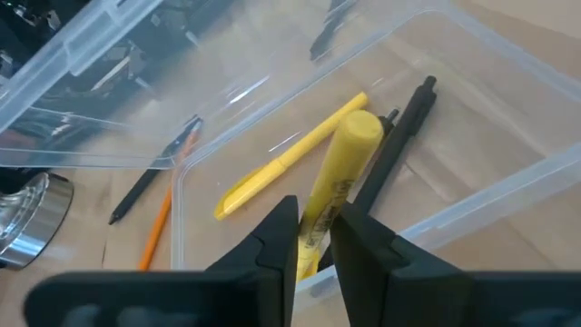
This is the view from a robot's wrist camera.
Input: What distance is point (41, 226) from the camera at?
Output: about 37.0 cm
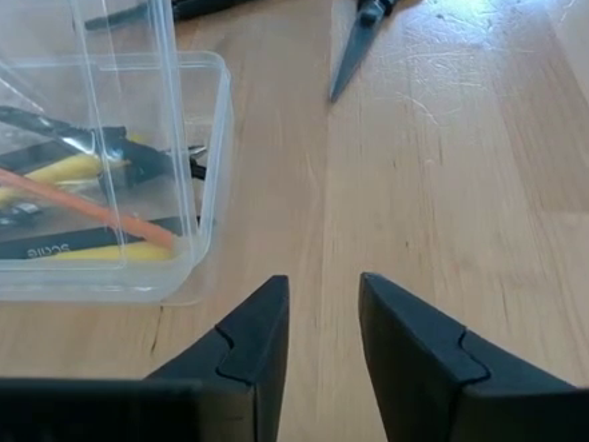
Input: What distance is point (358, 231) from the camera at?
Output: about 19.8 cm
